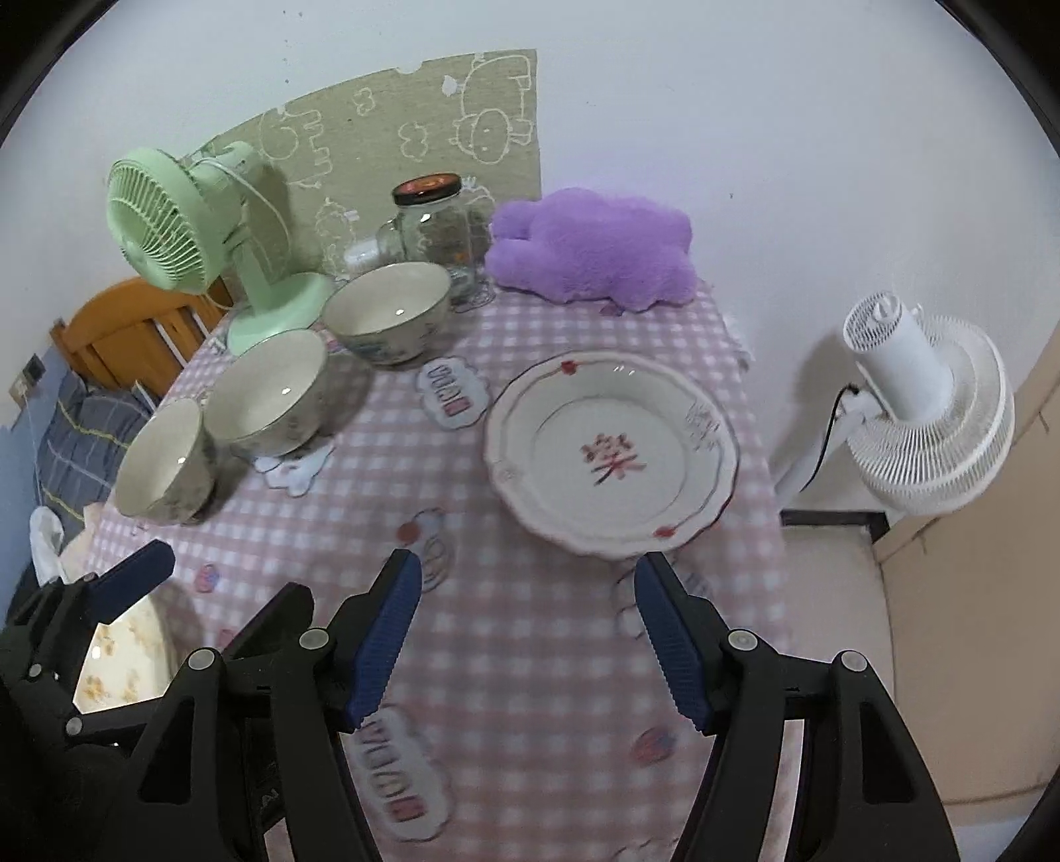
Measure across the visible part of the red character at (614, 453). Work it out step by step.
Physical size ≈ 3.7 cm
Endpoints: (590, 465), (634, 445)
Apparent size = sqrt((634 - 590)^2 + (465 - 445)^2) = 48 px
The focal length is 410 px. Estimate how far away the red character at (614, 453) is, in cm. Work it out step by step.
Distance = focal length * physical size / apparent size = 410 * 3.7 / 48 = 31.6 cm
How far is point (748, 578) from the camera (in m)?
0.237
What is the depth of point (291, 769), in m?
0.041
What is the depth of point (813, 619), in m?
0.842
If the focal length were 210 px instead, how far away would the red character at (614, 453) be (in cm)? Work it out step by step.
Distance = focal length * physical size / apparent size = 210 * 3.7 / 48 = 16.2 cm
